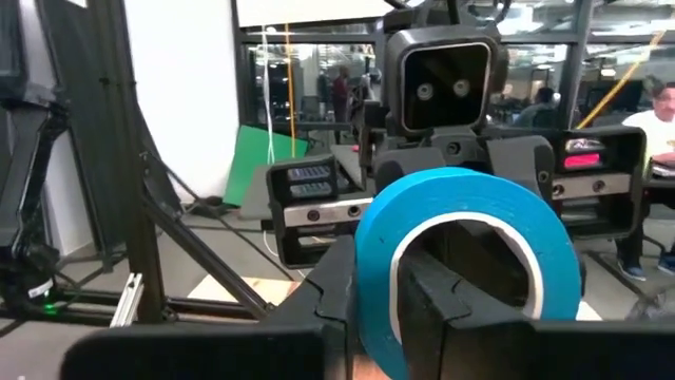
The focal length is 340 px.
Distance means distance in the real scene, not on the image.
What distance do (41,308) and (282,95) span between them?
3116mm

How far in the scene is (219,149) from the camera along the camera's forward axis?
3575mm

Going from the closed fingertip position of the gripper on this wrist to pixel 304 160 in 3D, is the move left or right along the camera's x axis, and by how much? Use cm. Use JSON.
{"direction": "left", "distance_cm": 3.0}

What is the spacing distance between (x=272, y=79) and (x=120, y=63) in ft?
10.583

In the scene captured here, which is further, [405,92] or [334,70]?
[334,70]

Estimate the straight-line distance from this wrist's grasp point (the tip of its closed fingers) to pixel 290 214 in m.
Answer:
0.069

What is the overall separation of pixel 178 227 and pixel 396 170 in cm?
45.4

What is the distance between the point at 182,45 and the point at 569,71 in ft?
11.470

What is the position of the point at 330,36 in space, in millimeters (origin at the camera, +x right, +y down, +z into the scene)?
(-138, -1515, 3356)

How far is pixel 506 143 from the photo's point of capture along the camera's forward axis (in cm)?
15.5

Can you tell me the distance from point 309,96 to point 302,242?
11.214 feet

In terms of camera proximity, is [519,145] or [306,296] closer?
[306,296]

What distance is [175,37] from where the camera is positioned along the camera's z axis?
3018 millimetres

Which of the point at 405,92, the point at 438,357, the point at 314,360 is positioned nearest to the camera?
the point at 314,360

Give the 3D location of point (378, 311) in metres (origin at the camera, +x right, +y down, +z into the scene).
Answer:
(0.009, 0.033, 0.091)

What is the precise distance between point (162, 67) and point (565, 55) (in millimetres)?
3575

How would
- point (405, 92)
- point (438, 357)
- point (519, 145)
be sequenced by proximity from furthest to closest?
point (405, 92), point (519, 145), point (438, 357)

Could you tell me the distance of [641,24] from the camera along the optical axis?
2.995 metres

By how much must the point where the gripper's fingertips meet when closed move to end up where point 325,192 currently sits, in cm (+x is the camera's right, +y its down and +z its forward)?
(-2.0, -1.7, 6.2)

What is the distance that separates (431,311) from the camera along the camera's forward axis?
0.065 m

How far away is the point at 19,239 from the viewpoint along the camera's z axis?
541 mm

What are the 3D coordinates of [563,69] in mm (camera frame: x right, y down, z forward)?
(1993, -1101, 3079)

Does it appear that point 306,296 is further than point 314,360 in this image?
Yes

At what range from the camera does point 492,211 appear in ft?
0.306

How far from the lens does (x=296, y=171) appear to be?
16.8cm

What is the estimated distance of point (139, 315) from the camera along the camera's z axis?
0.536m

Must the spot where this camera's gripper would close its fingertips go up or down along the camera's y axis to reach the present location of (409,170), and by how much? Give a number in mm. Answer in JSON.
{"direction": "up", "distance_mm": 27}
